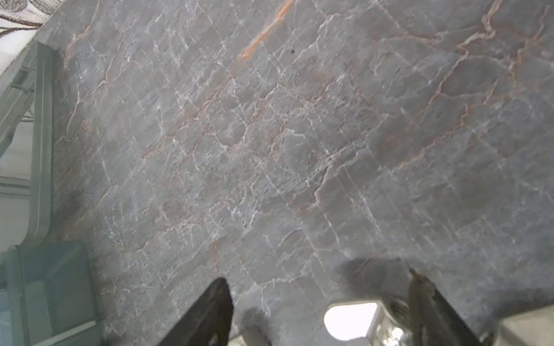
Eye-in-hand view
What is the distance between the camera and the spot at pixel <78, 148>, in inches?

It's 11.5 in away.

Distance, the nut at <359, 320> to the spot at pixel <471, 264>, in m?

About 0.050 m apart.

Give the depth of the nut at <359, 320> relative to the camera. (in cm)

Depth: 12.3 cm.

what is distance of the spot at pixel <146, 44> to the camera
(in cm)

The depth is 23.7 cm.

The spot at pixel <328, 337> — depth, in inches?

The spot at pixel <328, 337> sits about 5.8 in away.

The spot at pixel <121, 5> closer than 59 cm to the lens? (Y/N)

Y

